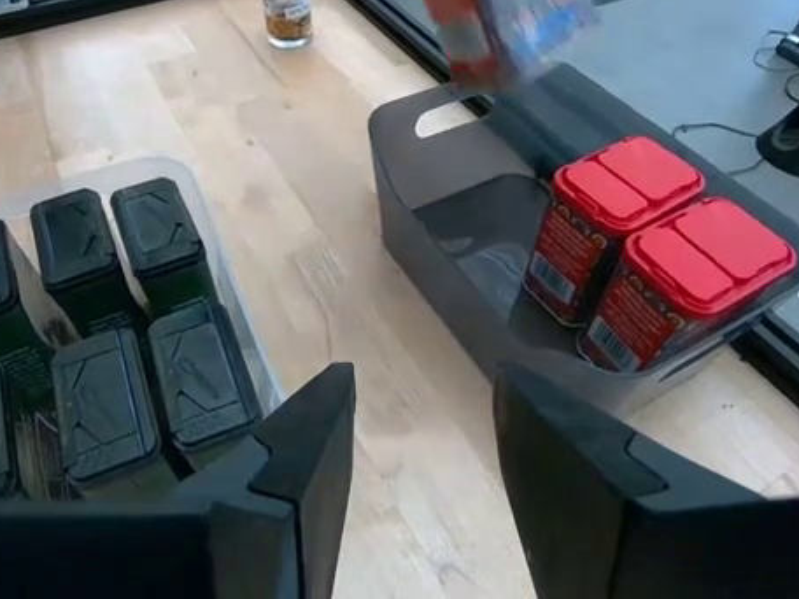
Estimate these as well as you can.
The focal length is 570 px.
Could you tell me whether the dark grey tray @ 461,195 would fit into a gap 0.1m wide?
nope
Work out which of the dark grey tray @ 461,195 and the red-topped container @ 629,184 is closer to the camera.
red-topped container
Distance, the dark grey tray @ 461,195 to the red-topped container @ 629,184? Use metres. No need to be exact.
0.14
